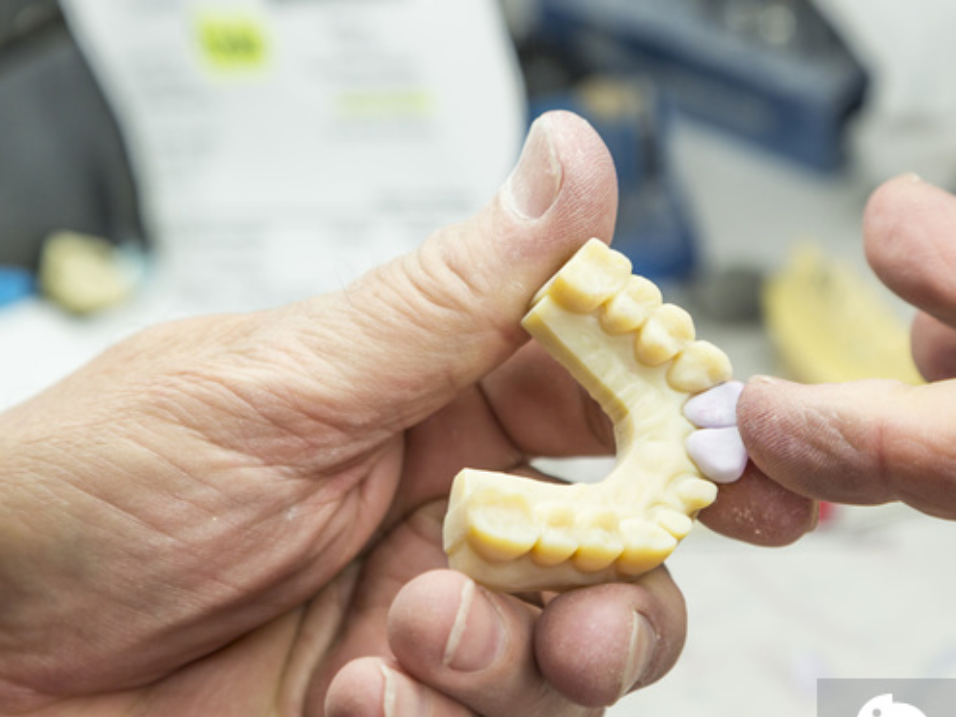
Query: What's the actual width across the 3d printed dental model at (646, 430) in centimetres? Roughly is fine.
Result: 6 cm
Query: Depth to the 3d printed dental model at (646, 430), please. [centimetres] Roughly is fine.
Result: 34 cm
